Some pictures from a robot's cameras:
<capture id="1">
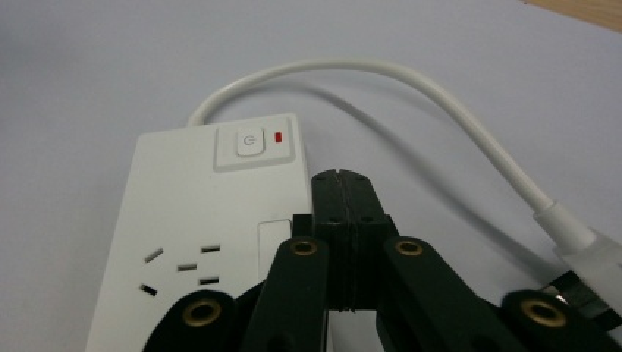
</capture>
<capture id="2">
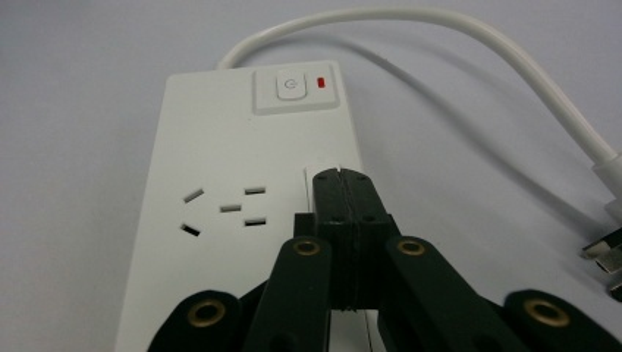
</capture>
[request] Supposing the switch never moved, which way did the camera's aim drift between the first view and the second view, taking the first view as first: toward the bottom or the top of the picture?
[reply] The bottom
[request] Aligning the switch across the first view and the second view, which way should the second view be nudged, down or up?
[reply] Down
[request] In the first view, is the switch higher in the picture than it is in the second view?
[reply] No
